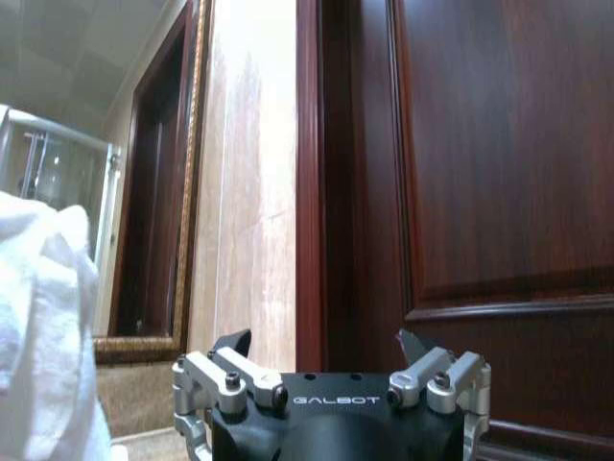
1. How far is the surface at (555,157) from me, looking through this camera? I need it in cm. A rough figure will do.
roughly 46 cm
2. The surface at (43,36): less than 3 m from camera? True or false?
true
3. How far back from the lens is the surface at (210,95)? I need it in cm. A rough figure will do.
roughly 103 cm
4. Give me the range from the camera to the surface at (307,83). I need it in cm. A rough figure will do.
roughly 73 cm
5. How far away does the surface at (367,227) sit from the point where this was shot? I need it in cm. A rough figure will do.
roughly 70 cm
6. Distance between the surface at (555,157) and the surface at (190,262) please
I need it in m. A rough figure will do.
roughly 0.84 m
